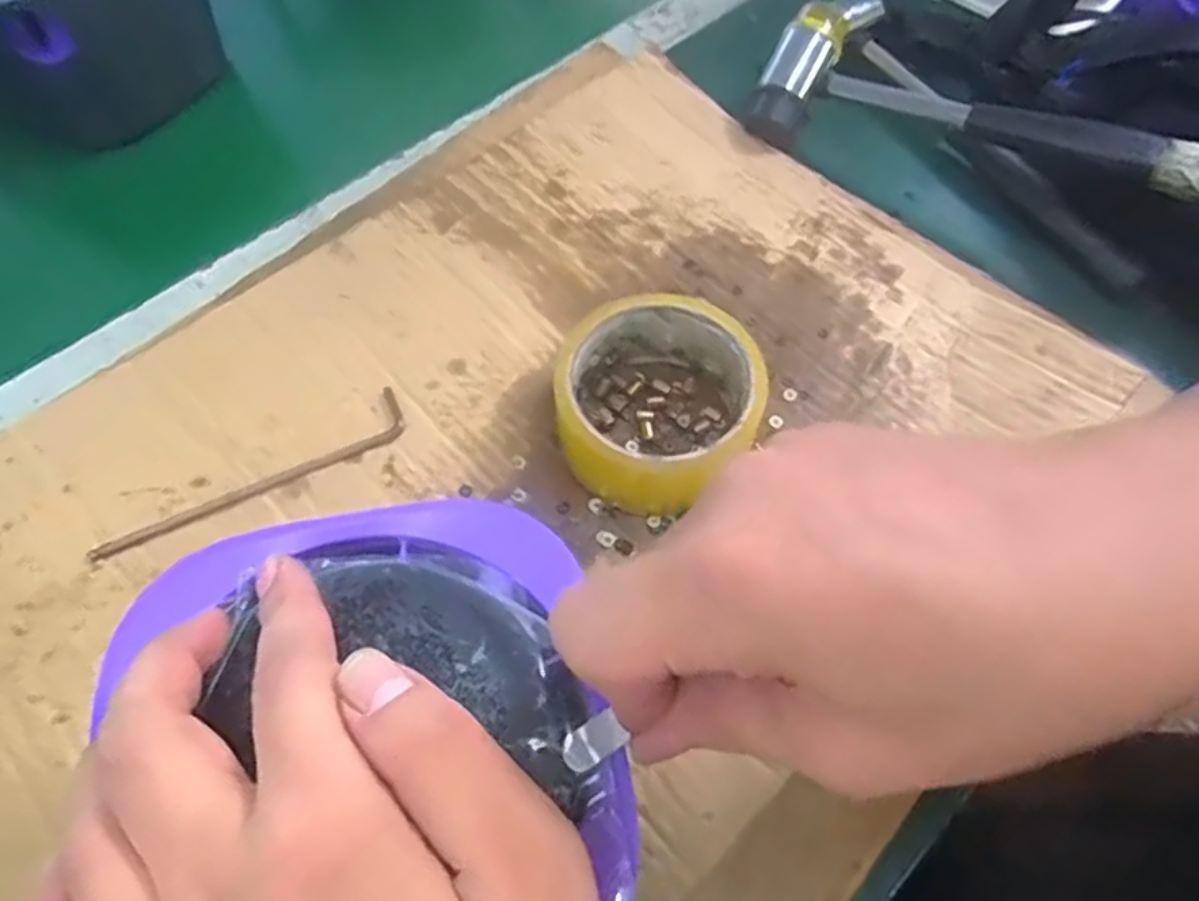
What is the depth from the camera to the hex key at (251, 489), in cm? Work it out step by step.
Opposite edges: (90, 561), (396, 395)
Real size across the line of sight ~ 15.6 cm
Apparent size = sqrt((396 - 90)**2 + (561 - 395)**2) = 348 px
Focal length ~ 780 px
Distance from the camera = focal length * real size / apparent size = 780 * 15.6 / 348 = 35.0 cm
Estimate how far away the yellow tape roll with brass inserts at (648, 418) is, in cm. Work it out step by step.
Opposite edges: (661, 292), (661, 516)
Real size across the line of sight ~ 10.1 cm
Apparent size = 516 - 292 = 224 px
Distance from the camera = focal length * real size / apparent size = 780 * 10.1 / 224 = 35.2 cm
